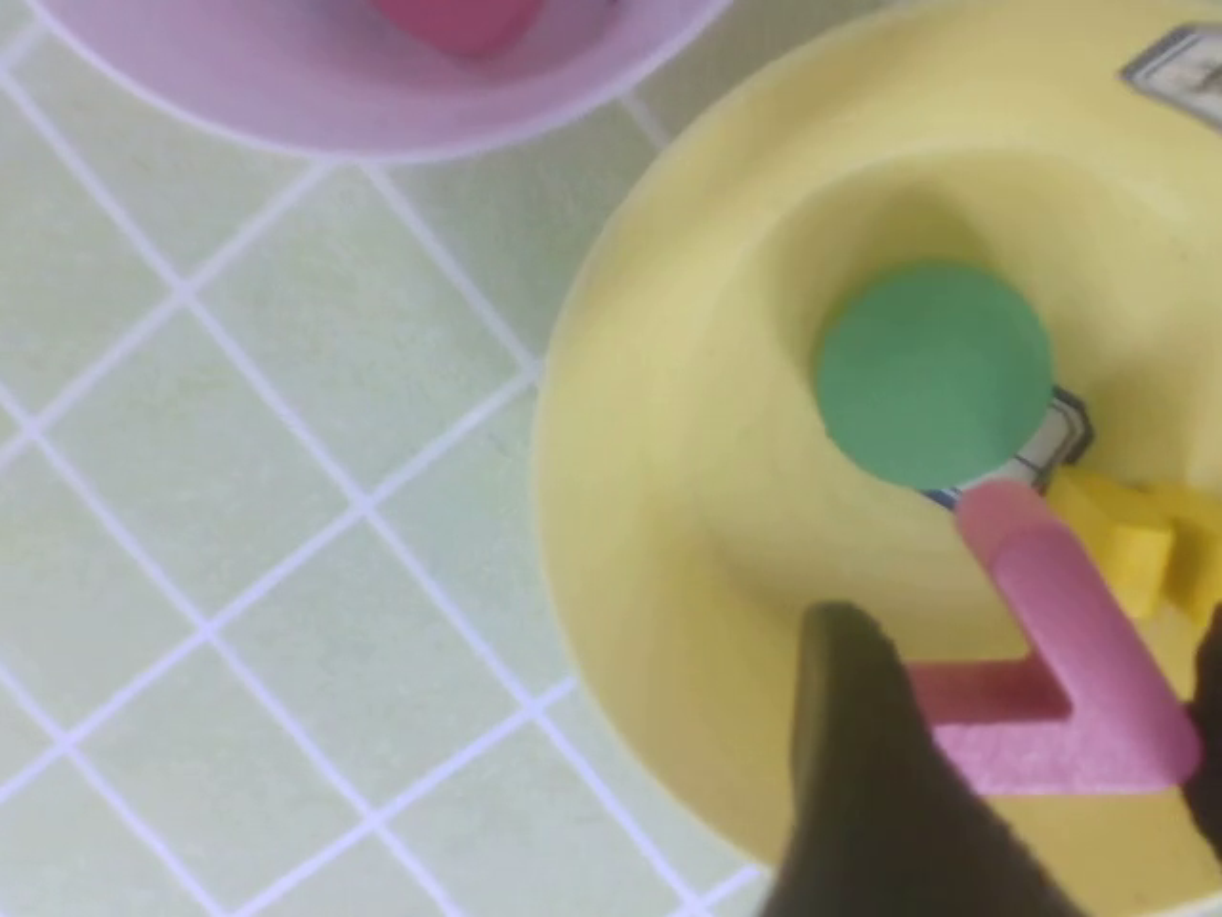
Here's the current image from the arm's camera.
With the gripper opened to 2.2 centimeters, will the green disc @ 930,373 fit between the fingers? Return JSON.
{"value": false}
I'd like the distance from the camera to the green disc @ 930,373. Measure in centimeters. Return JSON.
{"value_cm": 18.1}
